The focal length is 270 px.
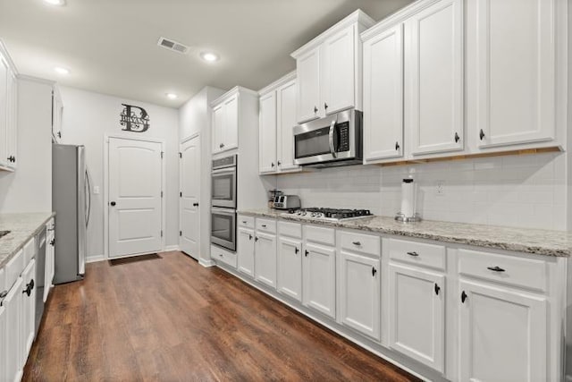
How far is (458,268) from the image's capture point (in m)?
1.47

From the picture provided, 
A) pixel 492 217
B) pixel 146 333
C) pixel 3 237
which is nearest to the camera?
pixel 3 237

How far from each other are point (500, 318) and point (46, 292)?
3.68 m

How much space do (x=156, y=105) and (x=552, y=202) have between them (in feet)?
18.2

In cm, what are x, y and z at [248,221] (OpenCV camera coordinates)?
(-45, 37, 326)

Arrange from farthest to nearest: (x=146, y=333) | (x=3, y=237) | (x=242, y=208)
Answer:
(x=242, y=208) > (x=146, y=333) > (x=3, y=237)

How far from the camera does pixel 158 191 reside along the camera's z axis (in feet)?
16.6

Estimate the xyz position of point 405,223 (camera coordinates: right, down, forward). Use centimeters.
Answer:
(92, 25, 208)

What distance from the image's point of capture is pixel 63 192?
10.9ft

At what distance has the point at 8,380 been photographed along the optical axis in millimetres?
1284

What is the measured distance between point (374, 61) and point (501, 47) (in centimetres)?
87

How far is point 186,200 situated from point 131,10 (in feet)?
10.1

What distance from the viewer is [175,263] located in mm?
4289

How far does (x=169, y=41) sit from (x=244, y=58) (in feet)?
2.77

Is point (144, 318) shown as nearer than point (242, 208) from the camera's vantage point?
Yes

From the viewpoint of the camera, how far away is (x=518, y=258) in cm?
127

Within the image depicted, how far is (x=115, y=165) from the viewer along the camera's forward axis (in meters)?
4.64

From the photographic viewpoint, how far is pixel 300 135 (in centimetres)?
286

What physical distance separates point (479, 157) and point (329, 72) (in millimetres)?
1448

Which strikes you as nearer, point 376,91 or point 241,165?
point 376,91

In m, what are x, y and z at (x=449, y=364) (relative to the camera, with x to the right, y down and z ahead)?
(0.92, 0.97, 1.51)

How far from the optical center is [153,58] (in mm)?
3297

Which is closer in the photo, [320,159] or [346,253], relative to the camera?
[346,253]
